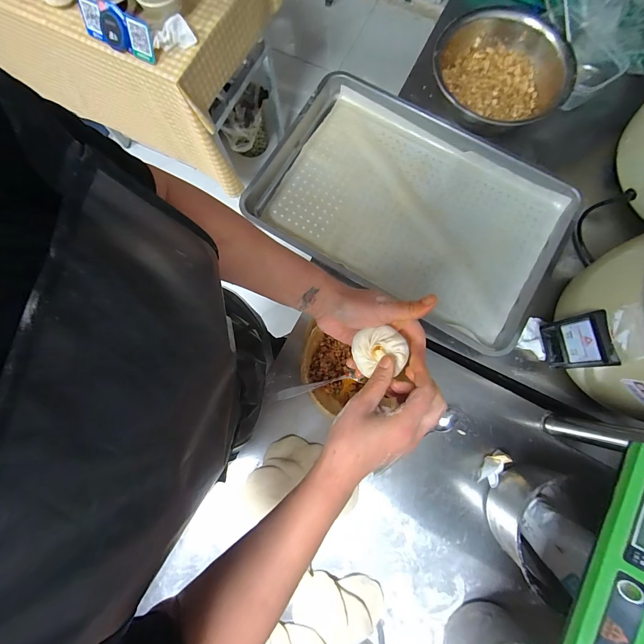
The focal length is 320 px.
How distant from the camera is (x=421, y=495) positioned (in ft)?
1.880

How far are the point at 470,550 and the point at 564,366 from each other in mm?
354

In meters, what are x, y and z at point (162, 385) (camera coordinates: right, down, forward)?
(-0.109, 0.043, 0.219)

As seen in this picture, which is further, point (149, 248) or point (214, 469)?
point (214, 469)

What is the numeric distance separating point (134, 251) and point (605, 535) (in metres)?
0.500

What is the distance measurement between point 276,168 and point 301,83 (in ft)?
5.072

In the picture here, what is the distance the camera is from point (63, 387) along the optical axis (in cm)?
16.8

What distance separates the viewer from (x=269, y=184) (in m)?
0.683

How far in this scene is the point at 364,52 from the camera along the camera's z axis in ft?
5.874

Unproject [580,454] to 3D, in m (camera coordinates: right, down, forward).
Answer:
(0.475, 0.243, 0.588)

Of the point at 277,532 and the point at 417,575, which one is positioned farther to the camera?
the point at 417,575

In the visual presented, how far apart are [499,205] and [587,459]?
20.28 inches

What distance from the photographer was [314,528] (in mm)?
297

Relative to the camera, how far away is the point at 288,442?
59.2 cm

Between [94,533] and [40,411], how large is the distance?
0.075 metres

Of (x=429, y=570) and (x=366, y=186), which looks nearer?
(x=429, y=570)

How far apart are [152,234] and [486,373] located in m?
0.605

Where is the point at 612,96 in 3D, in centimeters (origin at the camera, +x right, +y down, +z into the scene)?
(69.6, -54.1, 76.7)

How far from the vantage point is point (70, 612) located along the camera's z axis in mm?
165

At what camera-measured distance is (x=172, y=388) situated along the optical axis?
22.6 cm

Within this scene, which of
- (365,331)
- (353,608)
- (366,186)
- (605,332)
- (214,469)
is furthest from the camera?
(366,186)

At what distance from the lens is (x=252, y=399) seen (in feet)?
1.514

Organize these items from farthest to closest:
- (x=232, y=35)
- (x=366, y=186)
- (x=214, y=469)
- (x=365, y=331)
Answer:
(x=232, y=35) > (x=366, y=186) > (x=365, y=331) > (x=214, y=469)
